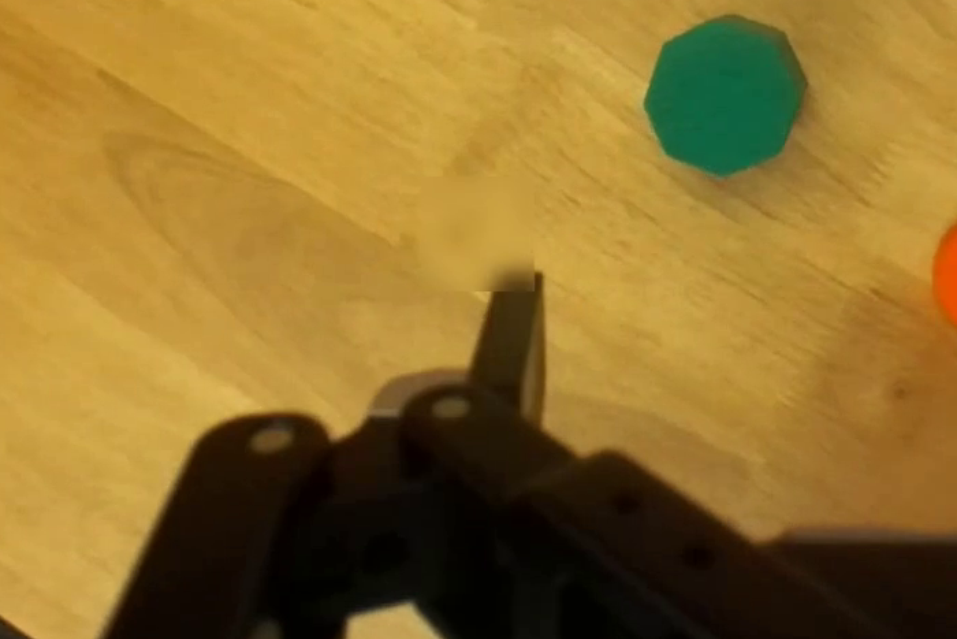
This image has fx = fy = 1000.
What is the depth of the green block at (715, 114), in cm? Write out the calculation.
True size ≈ 3.8 cm
Opposite edges: (695, 166), (753, 21)
Apparent size = √((753 - 695)² + (166 - 21)²) = 156 px
Depth = focal length × true size / apparent size = 1000 × 3.8 / 156 = 24.4 cm
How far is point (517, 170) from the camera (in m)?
0.304
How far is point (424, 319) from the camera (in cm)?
32.1
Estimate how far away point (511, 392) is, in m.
0.124
